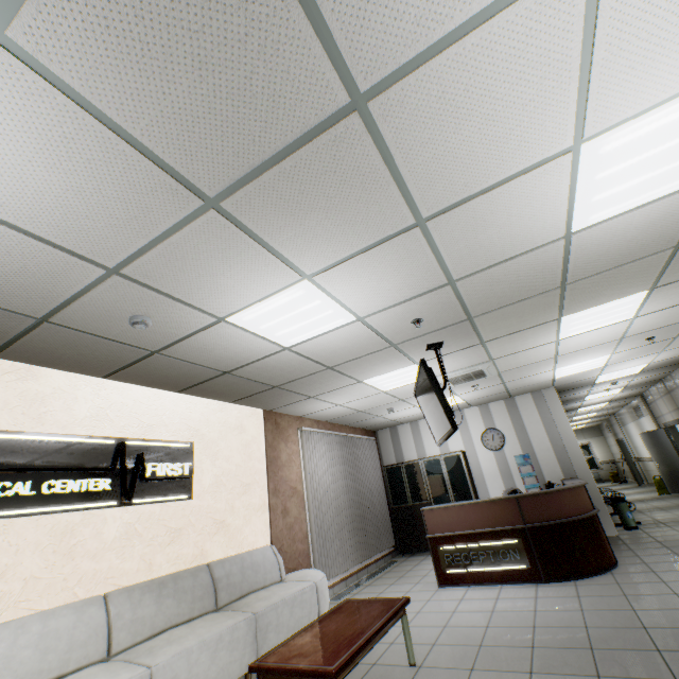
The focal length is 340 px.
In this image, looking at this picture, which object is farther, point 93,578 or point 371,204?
point 93,578

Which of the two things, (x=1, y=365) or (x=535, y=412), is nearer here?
(x=1, y=365)

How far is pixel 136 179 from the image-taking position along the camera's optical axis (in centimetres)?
183

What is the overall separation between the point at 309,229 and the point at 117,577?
13.2 feet

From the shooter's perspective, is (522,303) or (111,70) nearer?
(111,70)

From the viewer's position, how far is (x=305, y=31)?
1363 millimetres

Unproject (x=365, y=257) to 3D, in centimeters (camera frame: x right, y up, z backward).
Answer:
(21, 66, -272)

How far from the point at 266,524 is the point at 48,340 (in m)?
4.13

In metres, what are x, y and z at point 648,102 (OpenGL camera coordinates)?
(1.71, 1.31, -1.88)

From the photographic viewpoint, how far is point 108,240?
85.5 inches

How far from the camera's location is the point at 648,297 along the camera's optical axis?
4344 mm

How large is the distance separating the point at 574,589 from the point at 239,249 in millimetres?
6019

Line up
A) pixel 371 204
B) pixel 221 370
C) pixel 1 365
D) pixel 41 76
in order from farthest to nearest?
pixel 221 370 > pixel 1 365 > pixel 371 204 > pixel 41 76

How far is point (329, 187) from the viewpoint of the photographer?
206 cm

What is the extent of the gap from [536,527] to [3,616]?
634 centimetres

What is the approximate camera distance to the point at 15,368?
3377 millimetres

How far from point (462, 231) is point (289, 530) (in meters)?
5.61

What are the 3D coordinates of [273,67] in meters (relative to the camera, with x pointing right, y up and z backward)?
(-0.28, 1.17, -1.46)

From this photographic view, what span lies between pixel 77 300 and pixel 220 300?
106 cm

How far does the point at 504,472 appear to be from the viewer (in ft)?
28.1

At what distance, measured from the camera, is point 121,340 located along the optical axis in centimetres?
331

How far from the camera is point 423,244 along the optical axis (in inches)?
106

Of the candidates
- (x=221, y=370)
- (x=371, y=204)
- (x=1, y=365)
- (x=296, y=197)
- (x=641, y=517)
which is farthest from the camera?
(x=641, y=517)
